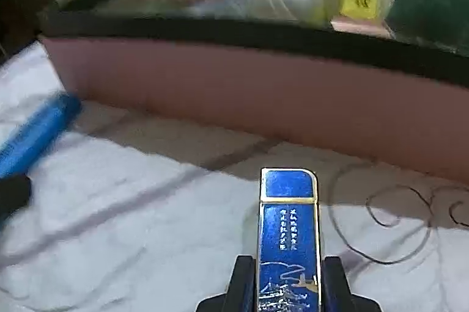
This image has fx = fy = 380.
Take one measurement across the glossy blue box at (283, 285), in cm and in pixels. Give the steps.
Real size ≈ 1.8 cm
Endpoints: (256, 285), (319, 286)
Size in the image = √((319 − 256)² + (286 − 285)²) = 63 px
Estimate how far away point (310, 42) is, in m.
0.13
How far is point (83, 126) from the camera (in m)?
0.19
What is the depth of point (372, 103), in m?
0.14
